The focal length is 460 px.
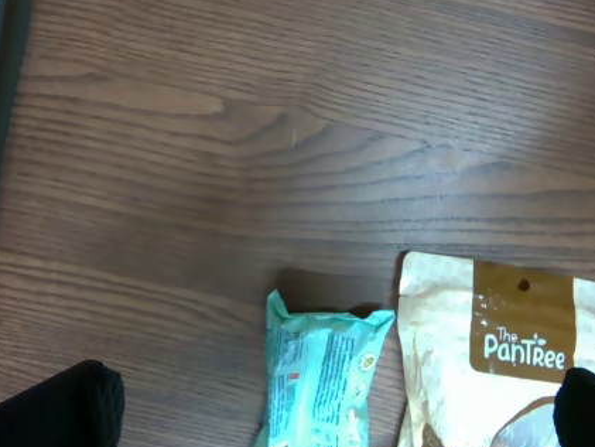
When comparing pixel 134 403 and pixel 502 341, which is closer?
pixel 502 341

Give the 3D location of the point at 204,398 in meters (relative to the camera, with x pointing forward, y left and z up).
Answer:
(0.304, 0.060, -0.114)

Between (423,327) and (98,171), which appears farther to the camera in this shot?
(98,171)

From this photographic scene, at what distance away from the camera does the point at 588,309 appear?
27.5 centimetres

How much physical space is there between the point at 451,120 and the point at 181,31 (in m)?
0.178

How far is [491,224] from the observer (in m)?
0.286

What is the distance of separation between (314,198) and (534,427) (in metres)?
0.191

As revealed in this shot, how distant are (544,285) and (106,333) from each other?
28.2 centimetres

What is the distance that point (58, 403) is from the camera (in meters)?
0.081

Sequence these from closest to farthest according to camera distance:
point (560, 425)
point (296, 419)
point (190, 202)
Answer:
point (560, 425), point (296, 419), point (190, 202)

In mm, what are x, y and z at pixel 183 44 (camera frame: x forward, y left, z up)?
(292, 70, 111)

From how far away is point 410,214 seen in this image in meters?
0.289

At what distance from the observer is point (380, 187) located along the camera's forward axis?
0.290 metres

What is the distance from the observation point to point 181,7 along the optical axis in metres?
0.291

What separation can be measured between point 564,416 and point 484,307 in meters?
0.189

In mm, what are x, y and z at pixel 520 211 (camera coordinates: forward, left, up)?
(285, -144, 8)

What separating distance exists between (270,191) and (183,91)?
0.083 meters

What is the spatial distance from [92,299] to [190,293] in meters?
0.063

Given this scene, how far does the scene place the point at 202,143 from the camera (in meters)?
0.295

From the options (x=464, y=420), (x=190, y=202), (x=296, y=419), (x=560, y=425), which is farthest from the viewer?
(x=190, y=202)

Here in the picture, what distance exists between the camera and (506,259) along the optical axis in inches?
11.30

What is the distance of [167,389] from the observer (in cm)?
30.6

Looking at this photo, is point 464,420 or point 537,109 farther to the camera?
point 537,109
